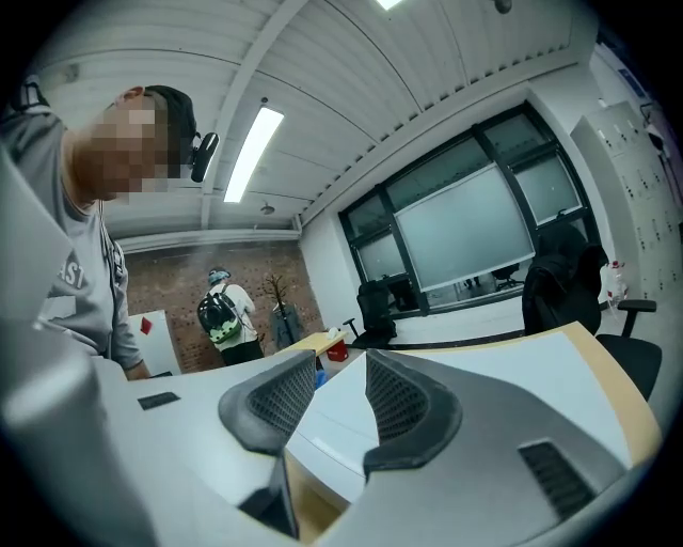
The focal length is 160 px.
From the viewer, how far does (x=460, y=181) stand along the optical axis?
1.714m

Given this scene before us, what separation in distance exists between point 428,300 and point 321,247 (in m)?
2.184

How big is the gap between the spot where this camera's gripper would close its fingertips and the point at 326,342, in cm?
159.1

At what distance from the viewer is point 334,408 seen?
0.228 metres

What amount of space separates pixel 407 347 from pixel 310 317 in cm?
202.5

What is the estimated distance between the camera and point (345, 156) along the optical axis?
80.60 inches

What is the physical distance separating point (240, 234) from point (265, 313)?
1.454m

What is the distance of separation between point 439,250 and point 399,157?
1.446 metres

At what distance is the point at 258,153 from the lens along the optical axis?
1181 millimetres

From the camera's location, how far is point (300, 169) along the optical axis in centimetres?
204.7

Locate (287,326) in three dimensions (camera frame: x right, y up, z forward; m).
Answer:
(-0.886, -0.947, 2.698)

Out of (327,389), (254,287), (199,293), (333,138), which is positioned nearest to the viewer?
(327,389)

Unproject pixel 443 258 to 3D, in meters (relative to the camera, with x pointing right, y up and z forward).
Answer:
(1.519, 0.211, 2.082)

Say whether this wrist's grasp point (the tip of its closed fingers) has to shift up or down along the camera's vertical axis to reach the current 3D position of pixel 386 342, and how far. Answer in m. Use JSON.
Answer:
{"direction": "down", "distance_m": 0.802}

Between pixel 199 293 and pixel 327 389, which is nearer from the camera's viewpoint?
pixel 327 389

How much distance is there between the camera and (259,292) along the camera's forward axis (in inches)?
110.02

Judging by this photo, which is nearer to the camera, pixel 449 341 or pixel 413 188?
pixel 449 341

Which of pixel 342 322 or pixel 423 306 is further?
pixel 342 322

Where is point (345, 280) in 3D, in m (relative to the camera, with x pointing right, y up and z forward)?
(0.132, -0.142, 2.917)

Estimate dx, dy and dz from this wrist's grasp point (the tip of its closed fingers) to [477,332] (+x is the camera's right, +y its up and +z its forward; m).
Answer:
(1.723, -0.687, 1.447)

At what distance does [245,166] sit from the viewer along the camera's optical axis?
4.135 ft

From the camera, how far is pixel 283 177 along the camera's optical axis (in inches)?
82.53

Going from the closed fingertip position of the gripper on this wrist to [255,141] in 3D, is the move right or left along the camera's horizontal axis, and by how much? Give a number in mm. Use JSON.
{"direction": "left", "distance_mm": 686}

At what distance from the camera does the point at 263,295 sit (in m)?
2.816

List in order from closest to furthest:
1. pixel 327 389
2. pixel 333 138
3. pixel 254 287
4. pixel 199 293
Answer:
pixel 327 389 < pixel 333 138 < pixel 199 293 < pixel 254 287

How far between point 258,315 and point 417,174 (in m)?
3.553

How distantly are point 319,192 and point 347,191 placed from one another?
569 millimetres
